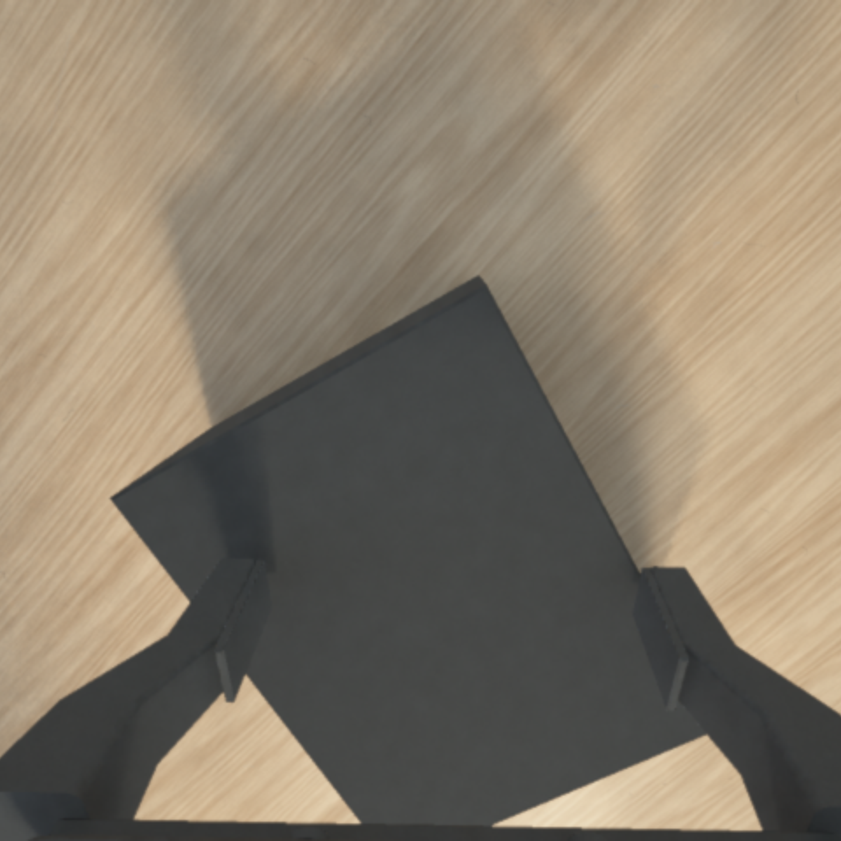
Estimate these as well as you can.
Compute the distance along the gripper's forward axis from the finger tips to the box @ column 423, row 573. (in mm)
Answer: 5 mm
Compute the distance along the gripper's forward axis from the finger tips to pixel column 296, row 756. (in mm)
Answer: 40 mm
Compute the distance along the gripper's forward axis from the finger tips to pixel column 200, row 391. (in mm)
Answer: 65 mm
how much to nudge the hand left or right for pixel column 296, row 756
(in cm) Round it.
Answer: Left: 6 cm
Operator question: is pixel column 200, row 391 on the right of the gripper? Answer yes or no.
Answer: No
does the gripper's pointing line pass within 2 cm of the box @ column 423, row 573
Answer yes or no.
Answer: Yes
